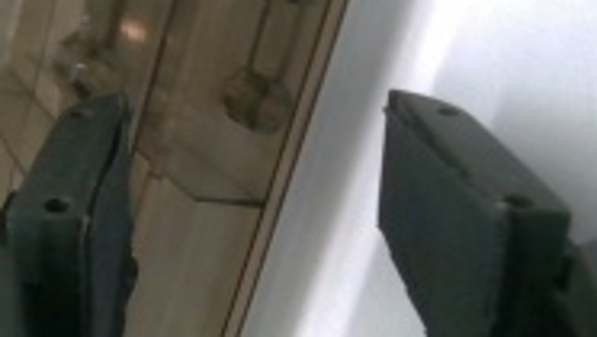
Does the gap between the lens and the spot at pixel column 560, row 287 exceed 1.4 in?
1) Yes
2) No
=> 1
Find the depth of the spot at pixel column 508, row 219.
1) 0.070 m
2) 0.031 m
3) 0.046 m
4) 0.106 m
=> 1
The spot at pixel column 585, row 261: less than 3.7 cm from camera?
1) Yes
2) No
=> 2
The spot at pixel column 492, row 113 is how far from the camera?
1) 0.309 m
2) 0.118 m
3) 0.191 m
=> 2
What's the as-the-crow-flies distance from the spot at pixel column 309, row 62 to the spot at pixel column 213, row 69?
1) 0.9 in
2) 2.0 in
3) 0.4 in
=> 1
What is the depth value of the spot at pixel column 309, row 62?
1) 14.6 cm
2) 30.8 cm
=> 1
